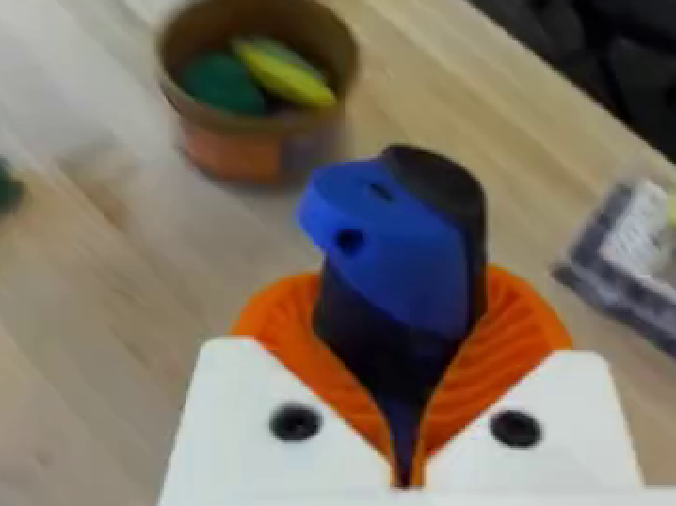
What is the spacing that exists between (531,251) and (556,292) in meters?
0.038

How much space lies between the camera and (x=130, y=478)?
0.420m

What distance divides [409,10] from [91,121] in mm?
304

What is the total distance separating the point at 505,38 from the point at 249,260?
0.338 m

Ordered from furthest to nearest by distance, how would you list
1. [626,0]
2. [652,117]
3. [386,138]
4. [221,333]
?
1. [652,117]
2. [626,0]
3. [386,138]
4. [221,333]

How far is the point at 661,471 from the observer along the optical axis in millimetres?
468

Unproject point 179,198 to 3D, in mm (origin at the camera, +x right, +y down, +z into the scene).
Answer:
(-115, -40, 513)

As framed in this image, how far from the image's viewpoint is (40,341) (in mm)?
451

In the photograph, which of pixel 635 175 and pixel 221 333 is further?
pixel 635 175

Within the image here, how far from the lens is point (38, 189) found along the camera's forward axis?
1.641 feet

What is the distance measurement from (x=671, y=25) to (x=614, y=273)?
954 millimetres

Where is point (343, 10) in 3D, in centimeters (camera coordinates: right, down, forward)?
(0.5, -22.3, 62.5)

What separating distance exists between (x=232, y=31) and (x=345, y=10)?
6.01 inches

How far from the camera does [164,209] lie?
0.507m

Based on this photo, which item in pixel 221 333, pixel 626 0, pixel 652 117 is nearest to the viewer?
pixel 221 333

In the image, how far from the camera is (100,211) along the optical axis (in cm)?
49.9

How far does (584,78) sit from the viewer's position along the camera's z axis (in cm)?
165.6

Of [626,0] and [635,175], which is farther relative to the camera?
[626,0]

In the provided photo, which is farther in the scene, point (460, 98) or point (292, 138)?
point (460, 98)

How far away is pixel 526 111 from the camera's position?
60.2cm

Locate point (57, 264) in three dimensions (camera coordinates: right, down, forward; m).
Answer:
(-0.187, 0.007, 0.476)

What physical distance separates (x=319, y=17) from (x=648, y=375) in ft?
1.179

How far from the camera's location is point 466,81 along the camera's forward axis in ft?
1.994
